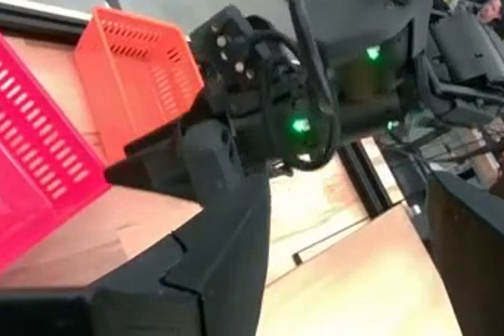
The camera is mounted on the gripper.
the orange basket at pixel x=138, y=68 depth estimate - 51.2 centimetres
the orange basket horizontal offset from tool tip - Left by 19.0 centimetres
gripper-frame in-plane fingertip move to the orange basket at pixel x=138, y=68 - Left by 19.0 centimetres and down by 7.7 centimetres
